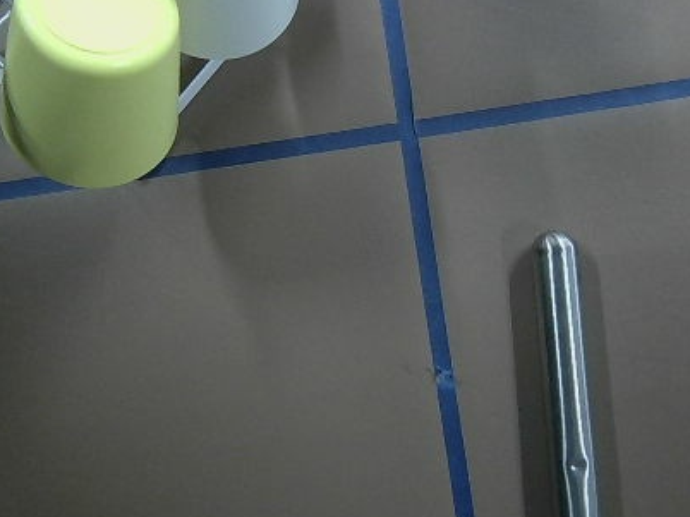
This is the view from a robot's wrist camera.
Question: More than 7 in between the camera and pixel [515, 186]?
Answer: Yes.

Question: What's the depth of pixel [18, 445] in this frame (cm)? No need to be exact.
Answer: Around 44 cm.

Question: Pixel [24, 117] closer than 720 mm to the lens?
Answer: Yes.

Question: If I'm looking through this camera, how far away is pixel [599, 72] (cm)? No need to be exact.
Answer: Estimated at 42 cm.

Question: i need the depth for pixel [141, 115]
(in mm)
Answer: 309 mm from the camera.

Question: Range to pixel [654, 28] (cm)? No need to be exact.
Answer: Estimated at 42 cm.

